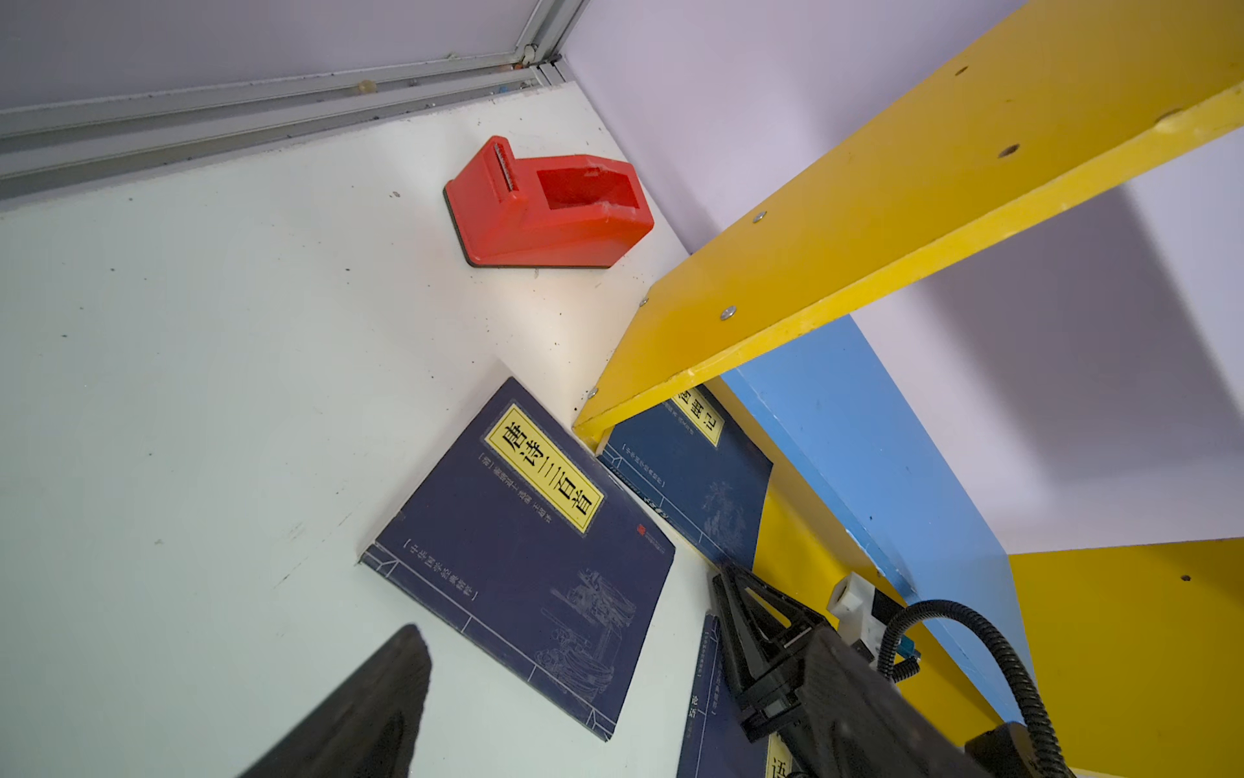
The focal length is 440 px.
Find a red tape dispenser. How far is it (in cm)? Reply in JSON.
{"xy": [541, 212], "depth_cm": 31.4}
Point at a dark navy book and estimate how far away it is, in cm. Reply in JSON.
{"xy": [520, 544], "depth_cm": 28.3}
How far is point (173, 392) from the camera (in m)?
0.20
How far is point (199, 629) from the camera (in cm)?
18.3
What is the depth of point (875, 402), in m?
0.38
